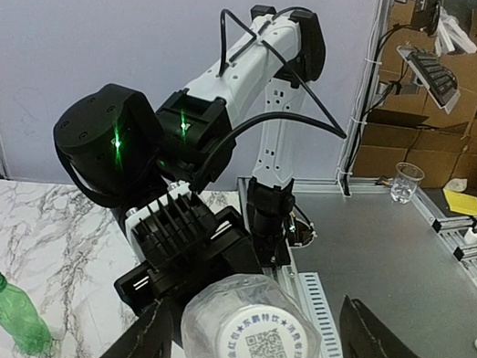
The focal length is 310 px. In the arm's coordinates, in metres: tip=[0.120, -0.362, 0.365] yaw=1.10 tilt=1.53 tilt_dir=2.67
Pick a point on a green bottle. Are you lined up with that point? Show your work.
Green bottle: pixel (14, 310)
Spot straight below the gripper: (256, 317)
Error right in the picture ≈ -0.288 m
Error up in the picture ≈ 0.099 m
Picture right, in the arm's axes = (cos(yaw), sin(yaw)) = (cos(1.10), sin(1.10)) = (0.454, 0.891)
Picture up, in the arm's axes = (-sin(yaw), cos(yaw)) = (-0.891, 0.454)
Move = error right × picture right + error up × picture up = -0.288 × (0.454, 0.891) + 0.099 × (-0.891, 0.454) = (-0.219, -0.212) m
Target = tip + move = (0.120, -0.362) + (-0.219, -0.212) = (-0.099, -0.574) m
Length of the move = √((-0.219)² + (-0.212)²) = 0.305 m
Lined up (within 0.02 m)? 0.305 ≥ 0.02, so no
